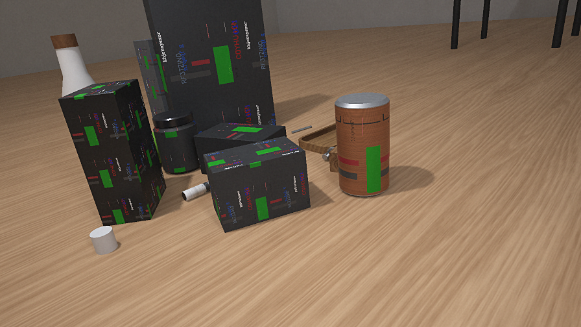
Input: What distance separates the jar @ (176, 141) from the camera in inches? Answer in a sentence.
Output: The jar @ (176, 141) appears at a camera distance of 22.3in.
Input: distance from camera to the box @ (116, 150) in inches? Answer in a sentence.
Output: By my estimate, the box @ (116, 150) is 16.7in from the camera.
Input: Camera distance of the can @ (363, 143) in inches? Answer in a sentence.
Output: From where the picture was taken, the can @ (363, 143) is about 16.8in away.
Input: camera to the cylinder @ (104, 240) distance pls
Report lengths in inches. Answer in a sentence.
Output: The depth of the cylinder @ (104, 240) is 15.6in.
